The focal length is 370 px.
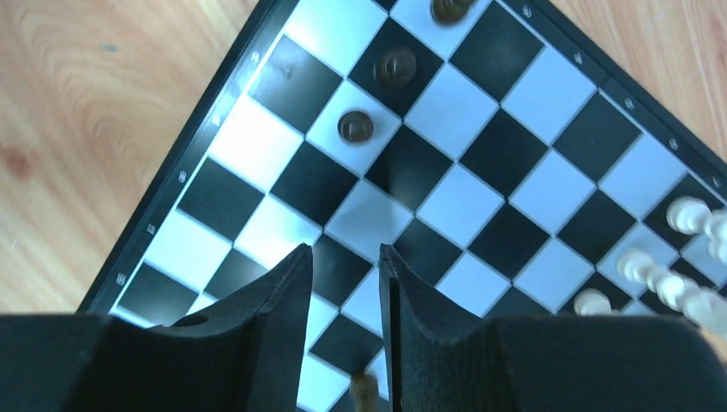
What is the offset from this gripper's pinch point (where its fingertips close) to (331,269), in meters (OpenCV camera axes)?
(-0.008, 0.013, 0.035)

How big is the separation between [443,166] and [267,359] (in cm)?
12.3

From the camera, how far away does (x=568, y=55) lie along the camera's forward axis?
0.161m

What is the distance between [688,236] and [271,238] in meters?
0.211

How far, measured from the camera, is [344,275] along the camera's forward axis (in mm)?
185

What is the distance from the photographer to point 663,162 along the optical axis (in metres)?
0.176

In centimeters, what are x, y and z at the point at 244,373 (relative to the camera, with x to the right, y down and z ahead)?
(-2.0, 2.9, 6.3)

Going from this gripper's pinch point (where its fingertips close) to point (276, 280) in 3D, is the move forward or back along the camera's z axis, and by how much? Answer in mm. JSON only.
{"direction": "back", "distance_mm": 48}

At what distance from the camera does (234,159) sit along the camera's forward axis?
0.167 m

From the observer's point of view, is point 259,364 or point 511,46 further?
point 511,46

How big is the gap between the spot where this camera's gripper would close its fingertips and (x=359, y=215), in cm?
3.2

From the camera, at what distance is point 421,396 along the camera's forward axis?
0.204 feet

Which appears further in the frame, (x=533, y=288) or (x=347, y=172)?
(x=533, y=288)

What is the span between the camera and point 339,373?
20.2cm

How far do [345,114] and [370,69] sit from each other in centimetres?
2.2

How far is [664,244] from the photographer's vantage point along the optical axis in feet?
0.616

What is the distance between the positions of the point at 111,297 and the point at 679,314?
30.1 centimetres

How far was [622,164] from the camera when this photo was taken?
17.6 centimetres

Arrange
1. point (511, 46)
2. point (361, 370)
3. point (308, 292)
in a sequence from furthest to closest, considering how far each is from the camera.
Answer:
1. point (361, 370)
2. point (511, 46)
3. point (308, 292)

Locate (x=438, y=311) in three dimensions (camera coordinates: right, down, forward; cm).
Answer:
(1.7, 2.3, 7.9)

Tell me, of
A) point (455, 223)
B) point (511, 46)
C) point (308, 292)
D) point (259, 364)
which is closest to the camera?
point (259, 364)

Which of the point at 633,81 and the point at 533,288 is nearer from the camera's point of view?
the point at 633,81

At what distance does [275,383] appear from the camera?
84mm

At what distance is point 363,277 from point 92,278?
148mm

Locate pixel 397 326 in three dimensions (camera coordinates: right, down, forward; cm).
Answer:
(0.8, 2.6, 7.8)

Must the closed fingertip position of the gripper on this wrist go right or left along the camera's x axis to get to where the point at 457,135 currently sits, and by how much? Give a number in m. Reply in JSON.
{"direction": "right", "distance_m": 0.050}

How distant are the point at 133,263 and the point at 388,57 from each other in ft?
0.505
